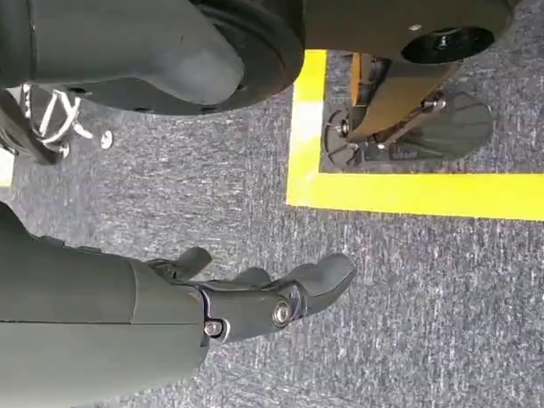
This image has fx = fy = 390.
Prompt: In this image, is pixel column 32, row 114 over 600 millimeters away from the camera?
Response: Yes.

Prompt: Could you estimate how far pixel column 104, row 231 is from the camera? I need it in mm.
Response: 1023 millimeters.

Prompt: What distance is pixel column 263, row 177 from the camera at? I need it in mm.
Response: 751 millimeters.

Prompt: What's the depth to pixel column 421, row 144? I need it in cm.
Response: 58.5 centimeters.

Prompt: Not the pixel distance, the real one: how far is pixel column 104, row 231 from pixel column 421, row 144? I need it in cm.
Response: 82.4 centimeters.

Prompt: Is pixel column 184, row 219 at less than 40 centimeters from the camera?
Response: No.

